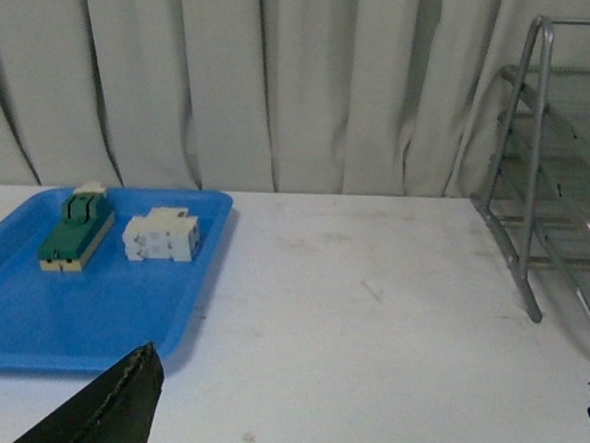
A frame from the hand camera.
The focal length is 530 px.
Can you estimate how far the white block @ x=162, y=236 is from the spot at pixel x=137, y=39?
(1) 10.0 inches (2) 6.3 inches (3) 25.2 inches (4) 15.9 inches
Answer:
(1)
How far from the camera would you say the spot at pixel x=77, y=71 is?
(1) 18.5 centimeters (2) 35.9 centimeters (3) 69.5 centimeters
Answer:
(3)
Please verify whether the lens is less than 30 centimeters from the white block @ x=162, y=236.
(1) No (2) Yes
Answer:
(1)
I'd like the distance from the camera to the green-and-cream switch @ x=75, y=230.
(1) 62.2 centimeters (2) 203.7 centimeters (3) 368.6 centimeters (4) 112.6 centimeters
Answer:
(1)
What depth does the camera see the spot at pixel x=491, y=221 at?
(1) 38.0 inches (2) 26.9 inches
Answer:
(2)
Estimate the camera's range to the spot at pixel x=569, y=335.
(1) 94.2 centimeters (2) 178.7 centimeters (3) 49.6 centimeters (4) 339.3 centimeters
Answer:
(3)
